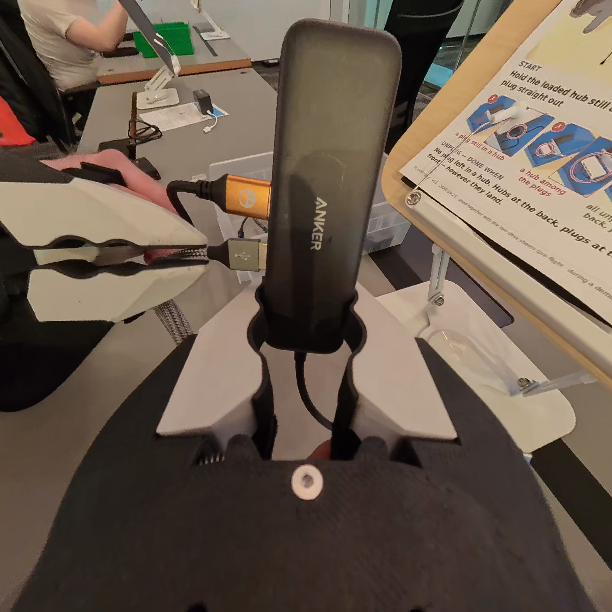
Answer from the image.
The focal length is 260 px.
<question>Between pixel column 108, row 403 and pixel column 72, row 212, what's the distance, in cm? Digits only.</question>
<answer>27.5</answer>
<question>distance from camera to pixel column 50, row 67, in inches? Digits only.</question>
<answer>53.3</answer>
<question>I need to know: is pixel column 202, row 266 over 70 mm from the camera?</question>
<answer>yes</answer>
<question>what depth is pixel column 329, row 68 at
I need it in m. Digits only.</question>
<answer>0.081</answer>
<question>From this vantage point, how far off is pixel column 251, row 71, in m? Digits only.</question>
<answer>1.336</answer>
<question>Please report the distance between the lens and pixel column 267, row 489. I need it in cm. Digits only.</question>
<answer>4.9</answer>
